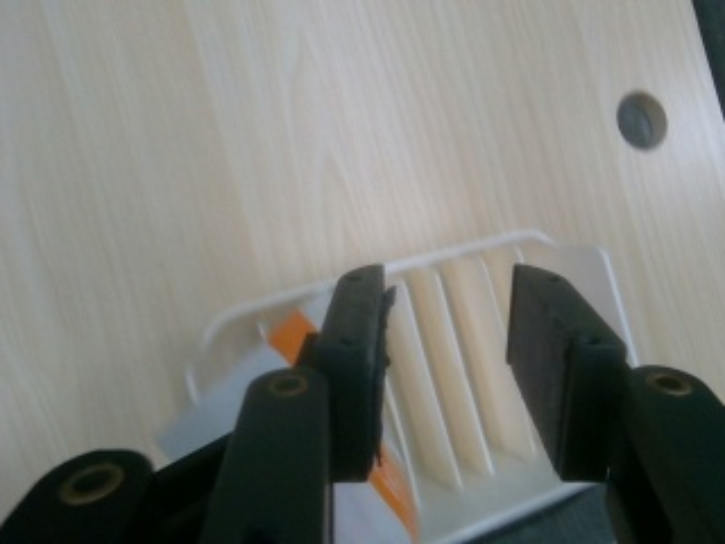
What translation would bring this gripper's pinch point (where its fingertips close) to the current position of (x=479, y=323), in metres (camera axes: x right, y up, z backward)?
(0.065, -0.030, -0.235)

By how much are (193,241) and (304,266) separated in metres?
0.070

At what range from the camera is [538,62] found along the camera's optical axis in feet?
1.206

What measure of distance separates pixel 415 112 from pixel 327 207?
0.310ft

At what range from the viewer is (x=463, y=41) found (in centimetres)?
35.8

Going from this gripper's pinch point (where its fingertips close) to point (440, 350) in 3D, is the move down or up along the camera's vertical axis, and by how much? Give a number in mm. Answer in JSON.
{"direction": "down", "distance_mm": 48}

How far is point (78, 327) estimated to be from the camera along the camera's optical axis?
0.306 metres

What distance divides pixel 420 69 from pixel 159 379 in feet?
0.891

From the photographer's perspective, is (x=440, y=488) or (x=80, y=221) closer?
(x=80, y=221)

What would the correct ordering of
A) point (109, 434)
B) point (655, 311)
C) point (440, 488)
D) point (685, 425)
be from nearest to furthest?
1. point (685, 425)
2. point (109, 434)
3. point (440, 488)
4. point (655, 311)

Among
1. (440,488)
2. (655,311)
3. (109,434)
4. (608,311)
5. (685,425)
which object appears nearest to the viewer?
(685,425)

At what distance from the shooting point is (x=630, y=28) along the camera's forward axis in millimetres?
384

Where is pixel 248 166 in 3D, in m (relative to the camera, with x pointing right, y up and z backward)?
(-0.073, 0.069, -0.327)

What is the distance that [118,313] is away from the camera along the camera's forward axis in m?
0.310

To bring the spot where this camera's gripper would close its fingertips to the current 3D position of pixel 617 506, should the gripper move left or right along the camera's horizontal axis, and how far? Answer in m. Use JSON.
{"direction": "right", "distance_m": 0.018}

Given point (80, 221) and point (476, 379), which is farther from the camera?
point (476, 379)

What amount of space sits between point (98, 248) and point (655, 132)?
1.389ft

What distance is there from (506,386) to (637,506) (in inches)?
11.68

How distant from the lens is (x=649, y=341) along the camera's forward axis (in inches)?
14.63

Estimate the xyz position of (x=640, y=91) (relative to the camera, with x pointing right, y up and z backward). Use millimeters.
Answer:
(227, 147, -383)

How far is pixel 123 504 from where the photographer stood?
5.5 centimetres

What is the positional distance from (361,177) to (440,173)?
0.058 metres

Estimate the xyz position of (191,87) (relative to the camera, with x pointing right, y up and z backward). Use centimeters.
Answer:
(-10.9, 11.9, -32.5)

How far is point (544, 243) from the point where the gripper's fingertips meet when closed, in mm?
221

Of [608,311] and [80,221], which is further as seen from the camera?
[80,221]

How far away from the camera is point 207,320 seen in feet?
1.043

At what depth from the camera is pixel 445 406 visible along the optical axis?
33.9cm
